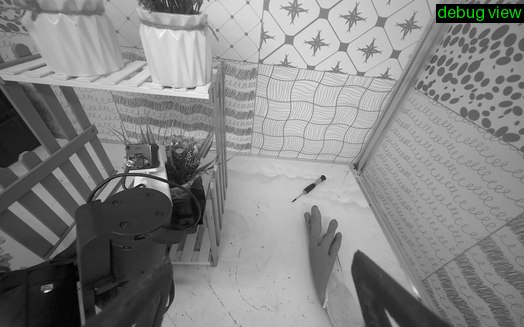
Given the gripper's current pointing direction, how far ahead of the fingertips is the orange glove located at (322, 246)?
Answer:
That'd be 20.2 cm.
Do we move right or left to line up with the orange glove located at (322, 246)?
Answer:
Right, that's it.
